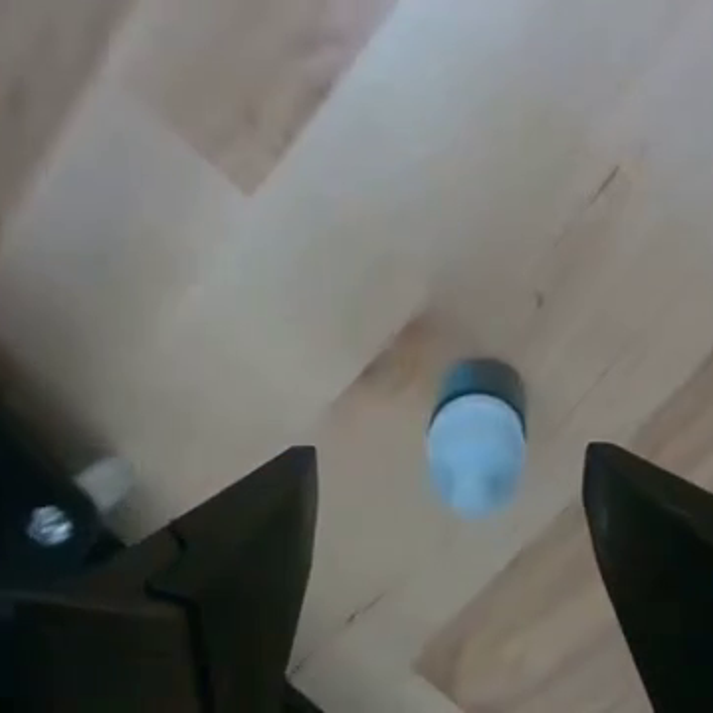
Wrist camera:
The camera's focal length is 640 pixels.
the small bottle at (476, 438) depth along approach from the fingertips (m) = 0.02
